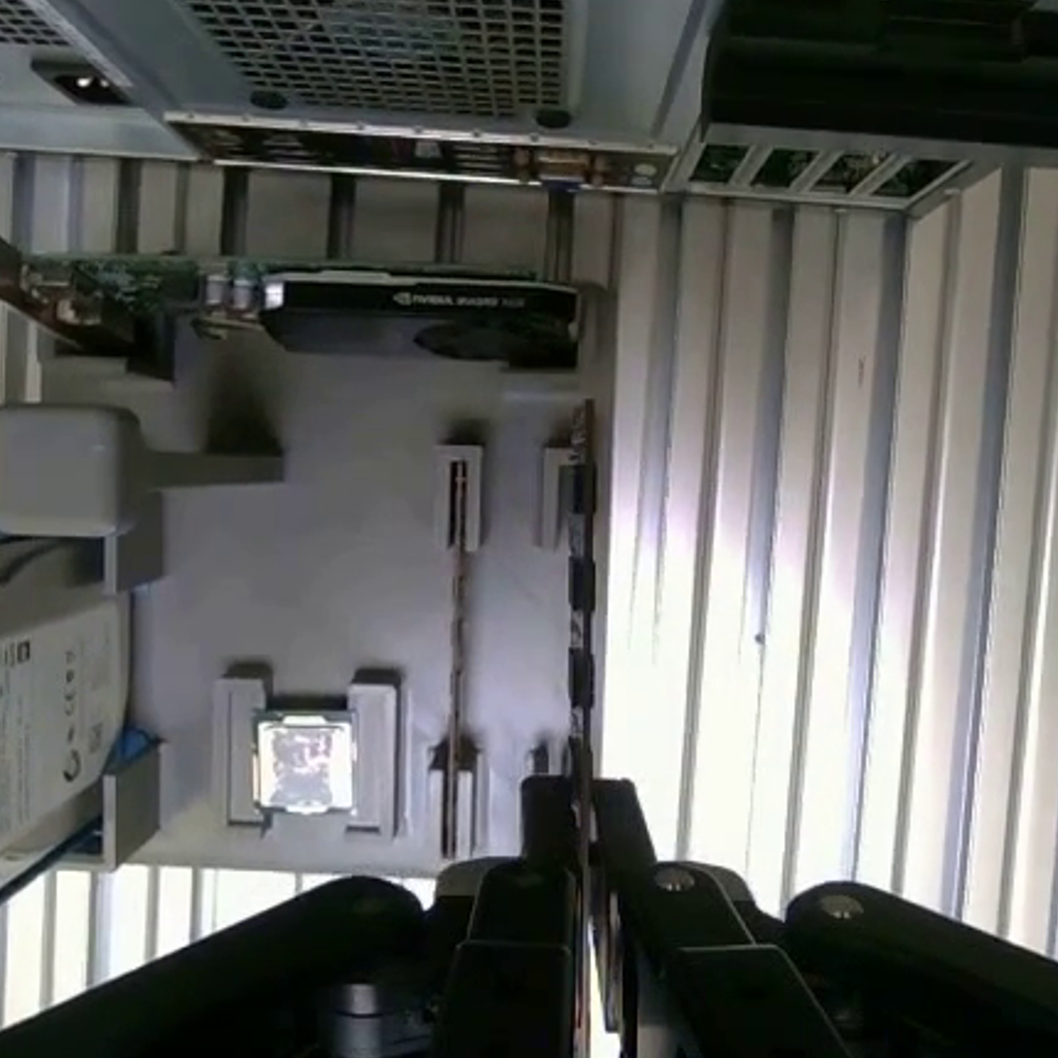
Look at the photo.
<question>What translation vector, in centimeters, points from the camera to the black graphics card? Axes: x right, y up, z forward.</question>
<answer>(0.1, 5.2, 27.8)</answer>
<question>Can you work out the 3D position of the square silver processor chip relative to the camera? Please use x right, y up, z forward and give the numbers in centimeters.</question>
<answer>(-7.3, -8.8, 34.1)</answer>
